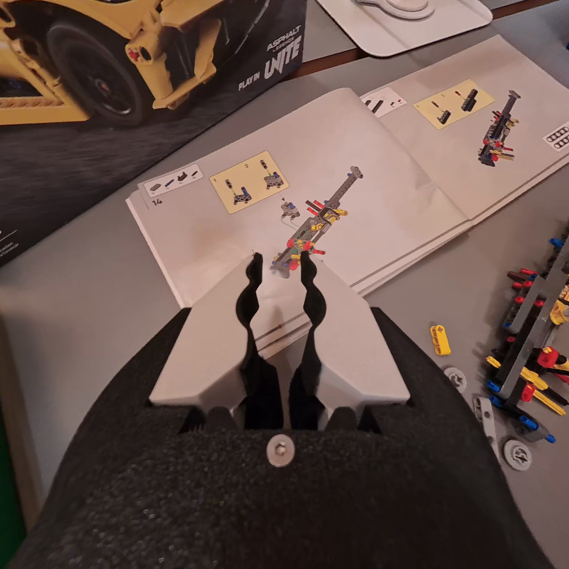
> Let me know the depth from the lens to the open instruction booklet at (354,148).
9 in
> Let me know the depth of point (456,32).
13 in
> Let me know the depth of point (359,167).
9 in
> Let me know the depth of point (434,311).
8 in
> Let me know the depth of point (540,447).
7 in
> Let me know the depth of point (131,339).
7 in
